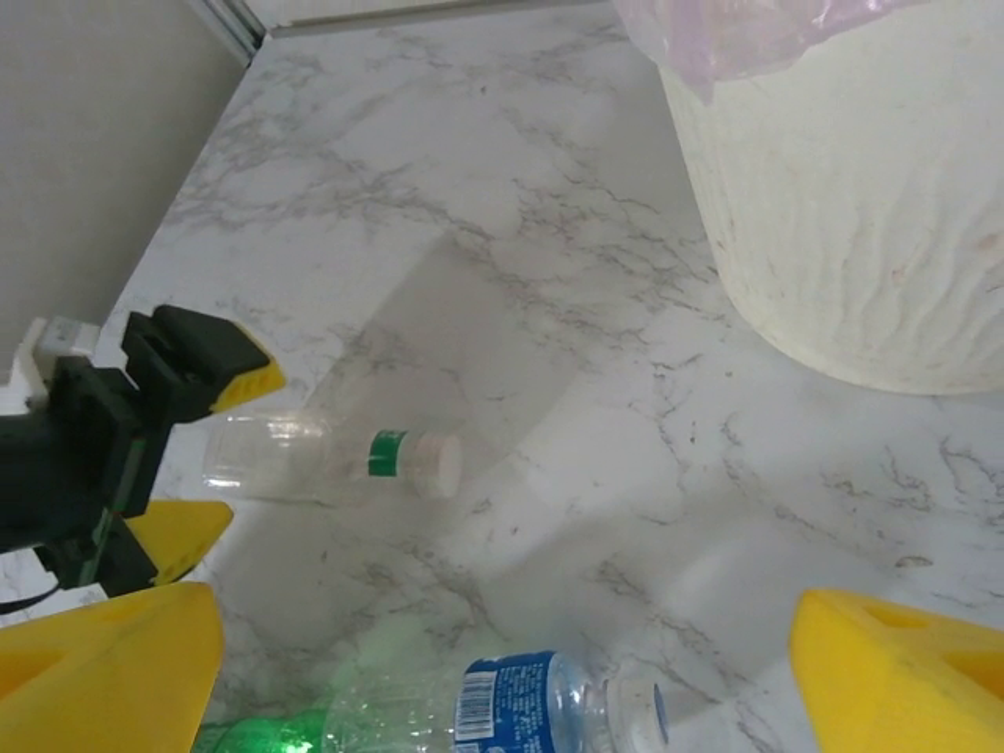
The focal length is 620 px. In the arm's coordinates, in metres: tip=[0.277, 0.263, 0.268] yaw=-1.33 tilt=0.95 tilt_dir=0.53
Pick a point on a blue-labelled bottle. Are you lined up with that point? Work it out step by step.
Blue-labelled bottle: pixel (548, 706)
Where the gripper would land if it went straight down: (698, 670)
Gap right in the image ≈ -0.059 m
Gap up in the image ≈ -0.016 m
Image right, in the arm's axes = (cos(yaw), sin(yaw)) = (cos(-1.33), sin(-1.33)) = (0.238, -0.971)
Image up, in the arm's axes = (-sin(yaw), cos(yaw)) = (0.971, 0.238)
Move = gap right × image right + gap up × image up = -0.059 × (0.238, -0.971) + (-0.016) × (0.971, 0.238) = (-0.030, 0.053) m
Target = tip + move = (0.277, 0.263) + (-0.030, 0.053) = (0.247, 0.316) m
Length of the move = √((-0.030)² + 0.053²) = 0.061 m
Lined up (within 0.02 m)? 0.061 ≥ 0.02, so no
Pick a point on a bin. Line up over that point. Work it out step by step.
Bin: pixel (847, 204)
Where the gripper would land if it went straight down: (698, 670)
Gap right in the image ≈ 0.081 m
Gap up in the image ≈ 0.127 m
Image right, in the arm's axes = (cos(yaw), sin(yaw)) = (cos(-1.33), sin(-1.33)) = (0.238, -0.971)
Image up, in the arm's axes = (-sin(yaw), cos(yaw)) = (0.971, 0.238)
Move = gap right × image right + gap up × image up = 0.081 × (0.238, -0.971) + 0.127 × (0.971, 0.238) = (0.143, -0.048) m
Target = tip + move = (0.277, 0.263) + (0.143, -0.048) = (0.420, 0.215) m
Length of the move = √(0.143² + (-0.048)²) = 0.151 m
Lined up to begin with (within 0.02 m)? 0.151 ≥ 0.02, so no
